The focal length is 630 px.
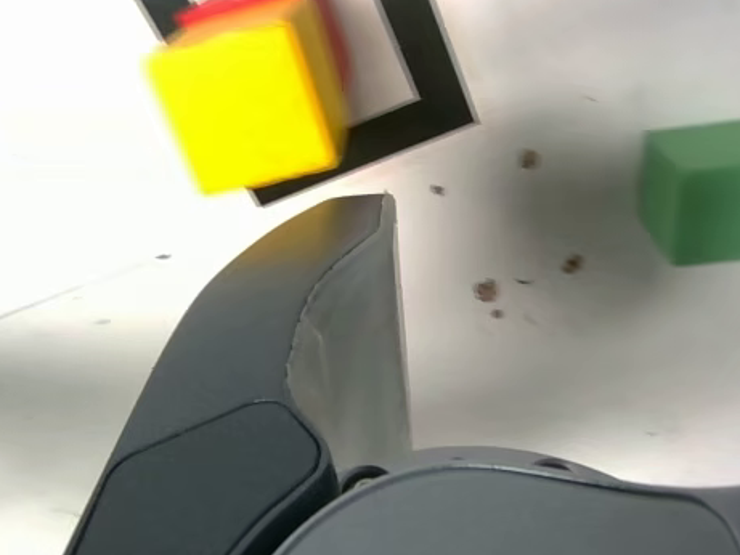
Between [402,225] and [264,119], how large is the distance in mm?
118

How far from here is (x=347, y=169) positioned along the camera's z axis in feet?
0.841

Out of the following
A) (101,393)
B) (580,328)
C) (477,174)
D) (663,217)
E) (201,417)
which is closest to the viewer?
(201,417)

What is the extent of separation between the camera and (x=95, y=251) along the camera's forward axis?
0.931ft

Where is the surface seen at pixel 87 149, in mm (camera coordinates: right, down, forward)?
(-115, -52, 257)

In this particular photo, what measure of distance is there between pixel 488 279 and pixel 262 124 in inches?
6.01

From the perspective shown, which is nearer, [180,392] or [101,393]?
[180,392]

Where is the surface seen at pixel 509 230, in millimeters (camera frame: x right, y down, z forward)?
(60, -20, 268)

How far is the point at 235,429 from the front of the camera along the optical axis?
7.3 centimetres

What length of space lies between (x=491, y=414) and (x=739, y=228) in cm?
15.9

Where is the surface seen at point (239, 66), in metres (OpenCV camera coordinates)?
(-0.032, -0.052, 0.153)

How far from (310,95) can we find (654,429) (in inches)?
10.69

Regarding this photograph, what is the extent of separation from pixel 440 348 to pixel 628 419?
0.111m

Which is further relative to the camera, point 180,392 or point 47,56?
point 47,56

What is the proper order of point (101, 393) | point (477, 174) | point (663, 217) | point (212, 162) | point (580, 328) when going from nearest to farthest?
1. point (212, 162)
2. point (663, 217)
3. point (477, 174)
4. point (580, 328)
5. point (101, 393)

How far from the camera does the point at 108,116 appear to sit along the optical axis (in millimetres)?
249

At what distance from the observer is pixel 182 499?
6.7 centimetres

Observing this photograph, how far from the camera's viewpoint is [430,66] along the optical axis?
0.760 feet

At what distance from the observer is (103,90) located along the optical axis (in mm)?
243

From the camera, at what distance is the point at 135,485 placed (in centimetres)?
6.9

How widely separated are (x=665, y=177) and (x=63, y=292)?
266mm

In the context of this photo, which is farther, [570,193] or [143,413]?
[570,193]

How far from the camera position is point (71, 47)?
0.234 m
